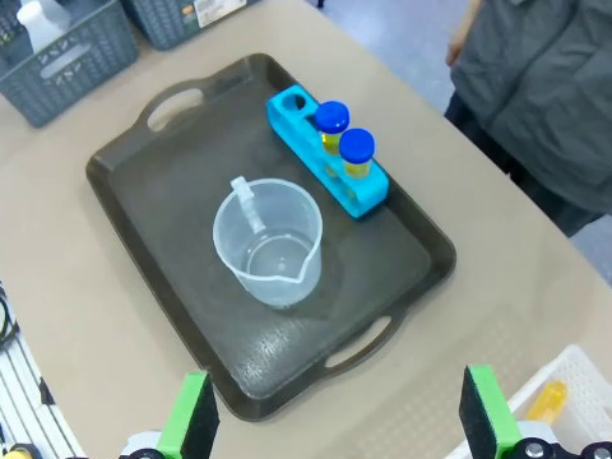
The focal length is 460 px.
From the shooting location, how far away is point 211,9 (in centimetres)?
63.9

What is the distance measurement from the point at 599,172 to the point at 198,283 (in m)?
0.519

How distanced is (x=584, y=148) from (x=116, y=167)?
23.80 inches

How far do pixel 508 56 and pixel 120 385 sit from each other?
61.9cm

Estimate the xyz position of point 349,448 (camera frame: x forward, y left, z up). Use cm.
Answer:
(42.7, -4.2, -21.9)

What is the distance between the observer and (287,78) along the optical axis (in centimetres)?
57.7

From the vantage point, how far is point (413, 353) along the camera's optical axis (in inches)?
18.12

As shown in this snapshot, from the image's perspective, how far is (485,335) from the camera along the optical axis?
0.461 meters

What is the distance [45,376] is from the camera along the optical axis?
47.3 cm

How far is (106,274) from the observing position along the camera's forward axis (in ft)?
1.703

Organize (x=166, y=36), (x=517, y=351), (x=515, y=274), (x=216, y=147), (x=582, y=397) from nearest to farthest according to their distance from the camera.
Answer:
(x=582, y=397), (x=517, y=351), (x=515, y=274), (x=216, y=147), (x=166, y=36)

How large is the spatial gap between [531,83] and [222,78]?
40.4 centimetres

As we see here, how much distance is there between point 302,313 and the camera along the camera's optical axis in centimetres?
48.2

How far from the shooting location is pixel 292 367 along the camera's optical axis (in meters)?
0.461

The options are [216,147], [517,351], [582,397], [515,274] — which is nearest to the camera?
[582,397]

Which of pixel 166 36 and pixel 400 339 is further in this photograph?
pixel 166 36

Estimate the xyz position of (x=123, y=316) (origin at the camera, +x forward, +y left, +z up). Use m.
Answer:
(0.497, 0.211, -0.098)

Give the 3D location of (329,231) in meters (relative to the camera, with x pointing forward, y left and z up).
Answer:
(0.516, -0.026, -0.002)

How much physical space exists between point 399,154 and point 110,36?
437 millimetres

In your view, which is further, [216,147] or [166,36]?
[166,36]

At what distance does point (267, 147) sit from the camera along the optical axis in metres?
0.566

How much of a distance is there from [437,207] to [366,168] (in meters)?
0.112

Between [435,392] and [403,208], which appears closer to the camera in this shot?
[435,392]
